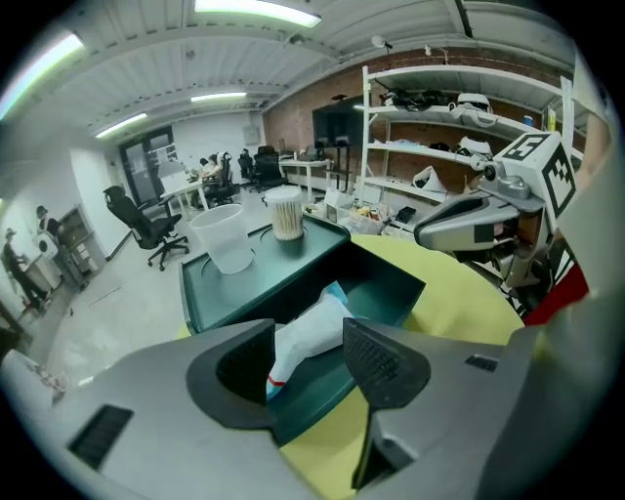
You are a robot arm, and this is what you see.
Which of pixel (353, 213) or pixel (254, 131) is the shorter distance from the camera?
(A) pixel (353, 213)
(B) pixel (254, 131)
Answer: (A) pixel (353, 213)
Which of pixel (225, 120) or pixel (318, 132) is the shorter distance from the camera?
(A) pixel (225, 120)
(B) pixel (318, 132)
Answer: (B) pixel (318, 132)
Which of pixel (275, 183) or pixel (295, 150) is the shorter distance from the camera?
(A) pixel (275, 183)
(B) pixel (295, 150)
Answer: (A) pixel (275, 183)
Range to pixel (188, 188)?
(A) 5.5 ft
(B) 11.9 ft
Answer: (A) 5.5 ft
Estimate how far pixel (318, 132) lies from pixel (225, 120) in the physical scene.
(A) 13.6 ft
(B) 6.4 ft
(C) 3.0 ft
Answer: (A) 13.6 ft
need distance pixel (275, 183) to pixel (295, 150)
(A) 6.2 ft
(B) 11.9 ft
Answer: (A) 6.2 ft
